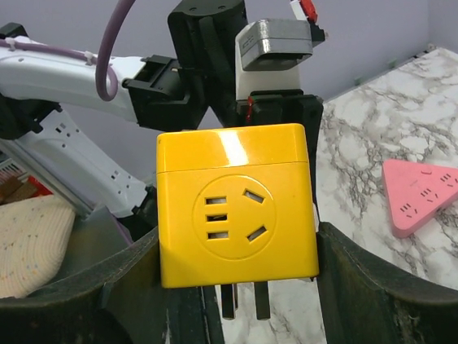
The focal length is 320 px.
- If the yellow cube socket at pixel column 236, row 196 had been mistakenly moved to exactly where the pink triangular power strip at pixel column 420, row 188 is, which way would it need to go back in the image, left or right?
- Left.
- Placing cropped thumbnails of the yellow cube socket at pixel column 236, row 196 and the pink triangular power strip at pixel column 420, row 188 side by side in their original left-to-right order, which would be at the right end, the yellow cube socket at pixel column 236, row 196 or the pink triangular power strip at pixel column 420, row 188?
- The pink triangular power strip.
